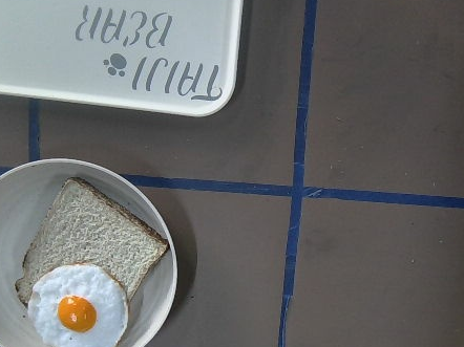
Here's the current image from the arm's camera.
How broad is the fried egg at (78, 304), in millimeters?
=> 91 millimeters
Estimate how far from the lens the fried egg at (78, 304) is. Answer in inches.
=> Depth: 17.4 inches.
